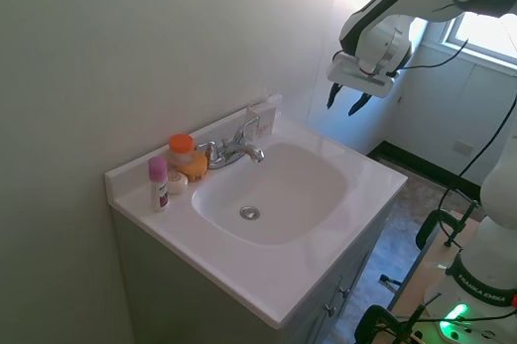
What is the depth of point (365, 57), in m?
0.958
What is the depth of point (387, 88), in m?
1.149
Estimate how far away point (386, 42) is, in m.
0.933
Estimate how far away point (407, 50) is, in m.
0.942
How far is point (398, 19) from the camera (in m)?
0.954
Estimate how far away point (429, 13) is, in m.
0.767
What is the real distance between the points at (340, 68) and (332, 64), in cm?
2.6
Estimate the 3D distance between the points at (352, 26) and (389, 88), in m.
0.289
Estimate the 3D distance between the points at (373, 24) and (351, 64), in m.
0.228
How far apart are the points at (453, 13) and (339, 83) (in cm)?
42.0
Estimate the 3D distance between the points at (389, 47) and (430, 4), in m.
0.188
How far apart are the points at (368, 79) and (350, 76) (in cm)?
5.5
